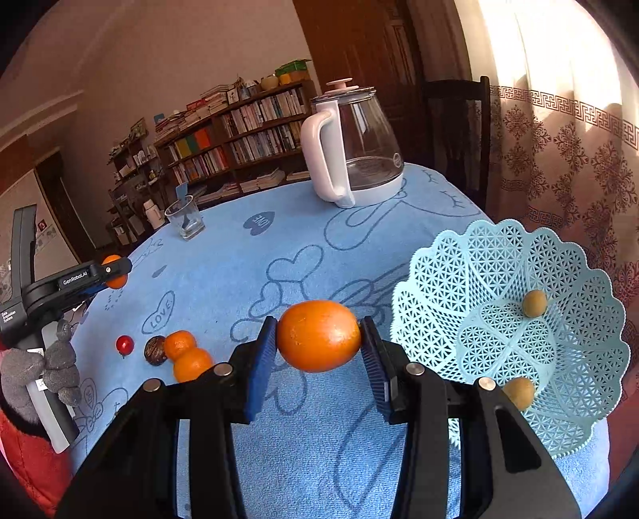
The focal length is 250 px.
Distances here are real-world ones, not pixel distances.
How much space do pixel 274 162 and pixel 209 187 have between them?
79.9 centimetres

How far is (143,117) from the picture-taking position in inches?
73.68

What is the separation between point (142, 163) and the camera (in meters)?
2.140

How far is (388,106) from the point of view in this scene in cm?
154.4

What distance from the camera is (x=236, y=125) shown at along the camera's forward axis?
172.4 cm

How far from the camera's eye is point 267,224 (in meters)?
0.419

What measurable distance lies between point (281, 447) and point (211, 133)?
7.410 feet

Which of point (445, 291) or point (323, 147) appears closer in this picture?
point (445, 291)

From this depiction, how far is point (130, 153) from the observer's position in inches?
81.79

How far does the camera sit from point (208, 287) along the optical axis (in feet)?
1.070

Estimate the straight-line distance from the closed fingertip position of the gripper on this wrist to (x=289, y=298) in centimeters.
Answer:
14.3

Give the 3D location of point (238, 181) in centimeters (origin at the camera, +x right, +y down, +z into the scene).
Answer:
(-70.3, -72.0, 203.4)

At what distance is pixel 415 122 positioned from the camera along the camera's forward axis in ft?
5.127

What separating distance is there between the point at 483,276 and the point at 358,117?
28.1 cm

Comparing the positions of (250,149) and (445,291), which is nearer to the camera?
(445,291)

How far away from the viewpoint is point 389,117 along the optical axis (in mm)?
1598

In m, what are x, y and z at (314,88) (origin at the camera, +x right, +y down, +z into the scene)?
(-0.016, -1.332, 1.543)

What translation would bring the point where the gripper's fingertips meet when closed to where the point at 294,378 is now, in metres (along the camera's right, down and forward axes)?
(-0.020, 0.064, 0.064)

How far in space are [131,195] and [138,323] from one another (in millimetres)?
2153

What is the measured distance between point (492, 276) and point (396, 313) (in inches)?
5.01

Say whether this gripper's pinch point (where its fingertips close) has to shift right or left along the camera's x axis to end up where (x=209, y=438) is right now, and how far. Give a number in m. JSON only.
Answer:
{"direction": "left", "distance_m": 0.028}

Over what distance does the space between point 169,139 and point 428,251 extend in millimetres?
2513

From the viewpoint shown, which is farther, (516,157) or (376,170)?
(516,157)

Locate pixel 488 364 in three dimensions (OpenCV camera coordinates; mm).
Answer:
(136, 81, 147)

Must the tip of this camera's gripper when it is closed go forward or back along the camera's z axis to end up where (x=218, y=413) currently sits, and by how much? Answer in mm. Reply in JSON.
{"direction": "back", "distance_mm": 75}

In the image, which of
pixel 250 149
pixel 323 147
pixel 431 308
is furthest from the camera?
pixel 250 149

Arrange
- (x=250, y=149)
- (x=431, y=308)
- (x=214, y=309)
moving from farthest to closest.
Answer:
(x=250, y=149) → (x=214, y=309) → (x=431, y=308)
